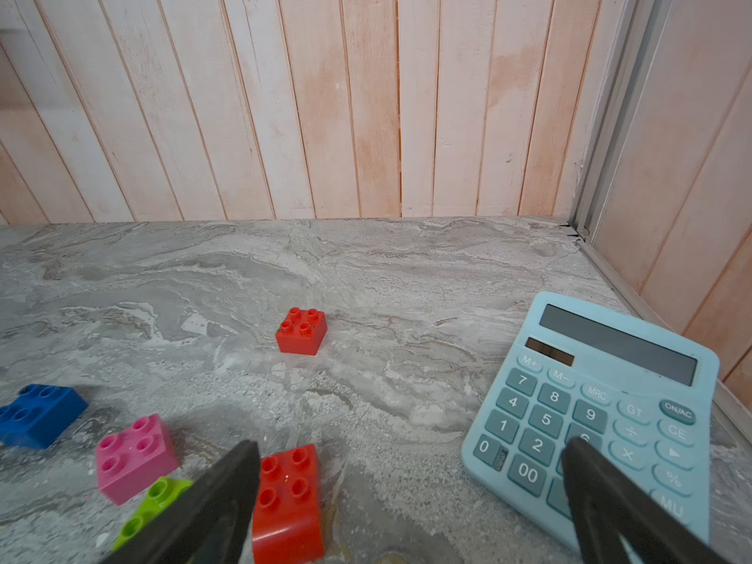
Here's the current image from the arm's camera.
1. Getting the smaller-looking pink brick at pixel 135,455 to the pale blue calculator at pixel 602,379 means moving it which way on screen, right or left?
right
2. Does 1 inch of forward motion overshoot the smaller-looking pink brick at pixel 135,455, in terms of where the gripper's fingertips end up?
Nope
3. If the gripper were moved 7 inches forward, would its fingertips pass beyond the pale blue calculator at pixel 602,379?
Yep
